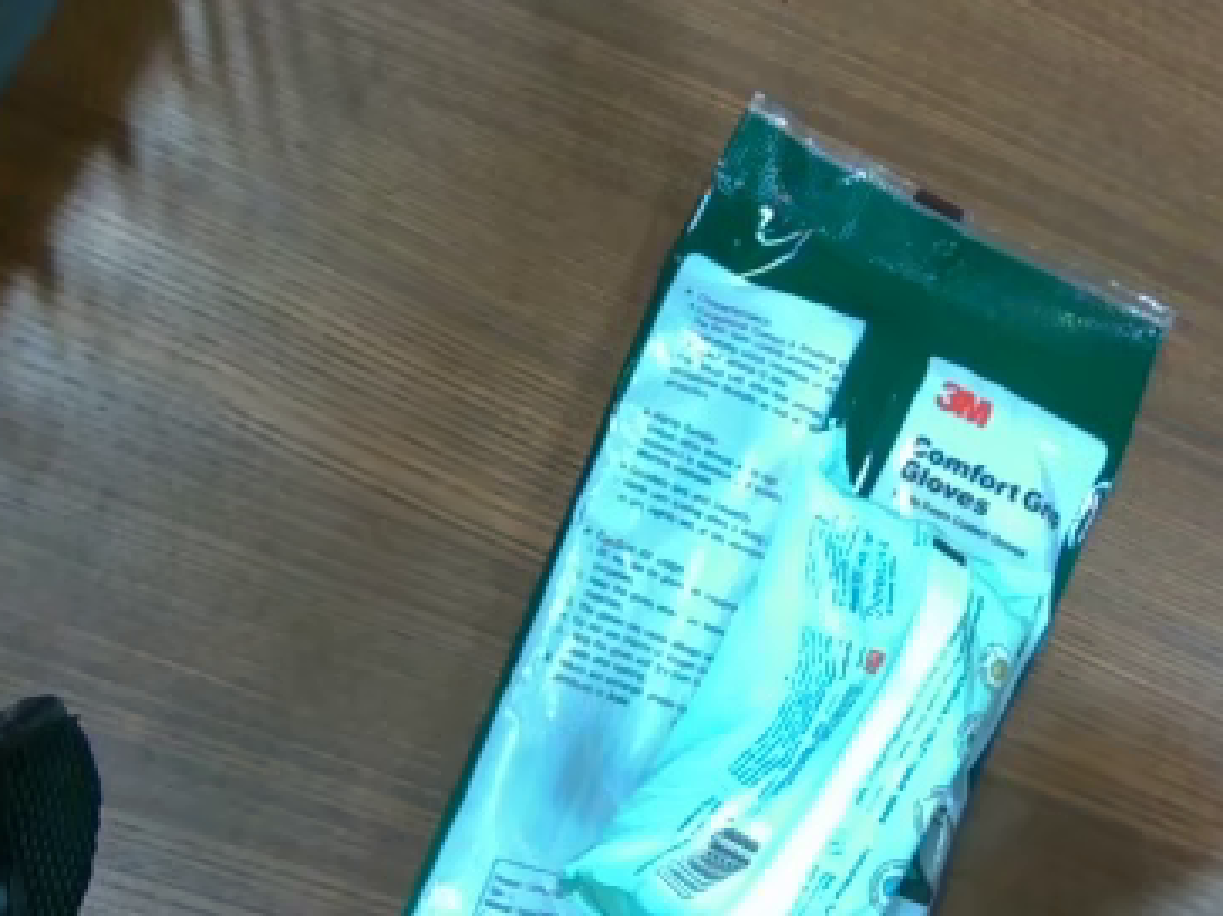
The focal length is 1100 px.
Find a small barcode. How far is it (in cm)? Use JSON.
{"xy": [722, 860], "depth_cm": 23.8}
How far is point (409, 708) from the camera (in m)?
0.27
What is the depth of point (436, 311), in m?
0.29
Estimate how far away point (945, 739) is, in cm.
25.2
